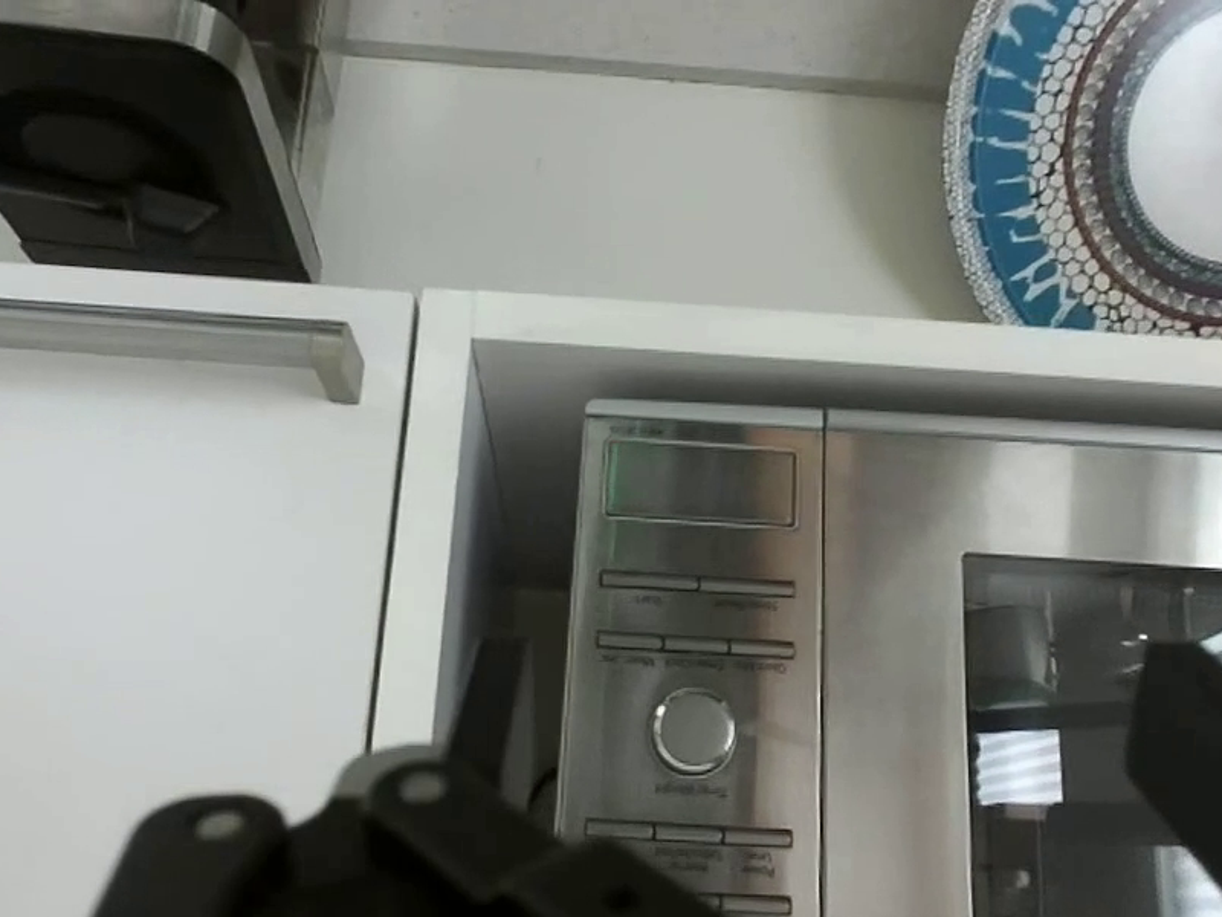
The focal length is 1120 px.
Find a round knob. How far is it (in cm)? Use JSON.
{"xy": [694, 731], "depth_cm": 36.7}
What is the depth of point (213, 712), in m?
0.359
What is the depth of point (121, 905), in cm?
9.5
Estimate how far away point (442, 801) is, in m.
0.112
